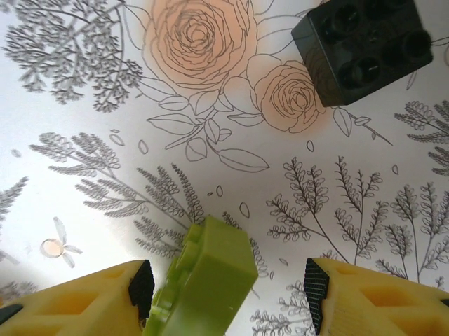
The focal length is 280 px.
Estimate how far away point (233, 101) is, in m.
0.105
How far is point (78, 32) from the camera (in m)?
0.098
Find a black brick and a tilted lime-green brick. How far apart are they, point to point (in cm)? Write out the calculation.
Black brick: pixel (361, 45), depth: about 8.4 cm
Tilted lime-green brick: pixel (207, 283), depth: about 8.4 cm
Difference in the image plane: about 8.8 cm
Depth difference = 8.4 - 8.4 = 0.0 cm
Total distance = sqrt(difference in the image plane^2 + depth difference^2) = sqrt(8.8^2 + 0.0^2) = 8.8 cm
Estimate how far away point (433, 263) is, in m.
0.121
